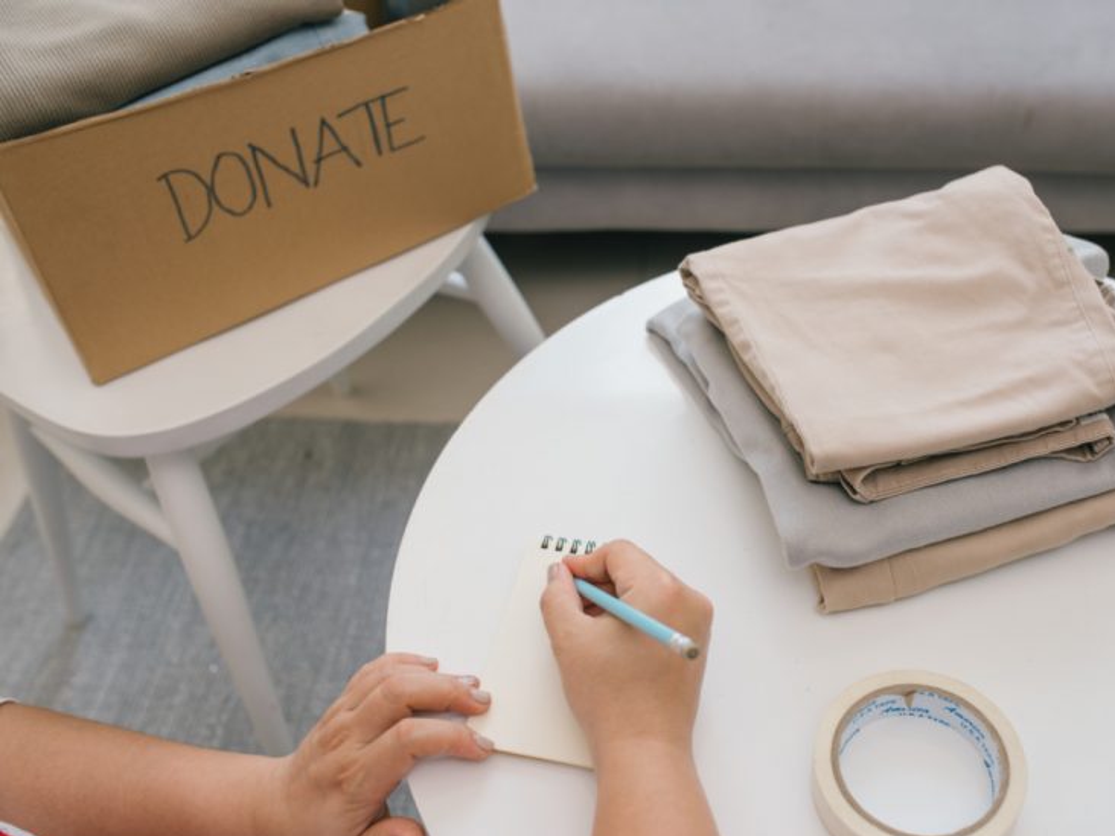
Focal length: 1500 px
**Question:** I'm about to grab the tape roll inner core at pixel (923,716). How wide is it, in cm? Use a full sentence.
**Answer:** A grasp on the tape roll inner core at pixel (923,716) requires a jaw opening of about 8.0 centimeters.

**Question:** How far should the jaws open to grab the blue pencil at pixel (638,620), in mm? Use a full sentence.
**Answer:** For the blue pencil at pixel (638,620), the width is 7 millimeters.

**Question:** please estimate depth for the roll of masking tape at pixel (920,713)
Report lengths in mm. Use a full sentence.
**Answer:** From the lens, the roll of masking tape at pixel (920,713) is about 692 millimeters away.

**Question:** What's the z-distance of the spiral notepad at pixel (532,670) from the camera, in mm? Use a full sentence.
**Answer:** The spiral notepad at pixel (532,670) is at a depth of 721 millimeters.

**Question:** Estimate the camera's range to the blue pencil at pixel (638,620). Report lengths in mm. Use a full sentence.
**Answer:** The z-distance from the camera to the blue pencil at pixel (638,620) is 683 millimeters.

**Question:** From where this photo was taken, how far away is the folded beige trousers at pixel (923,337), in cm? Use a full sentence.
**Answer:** Relative to the camera, the folded beige trousers at pixel (923,337) sits at a depth of 76.1 centimeters.

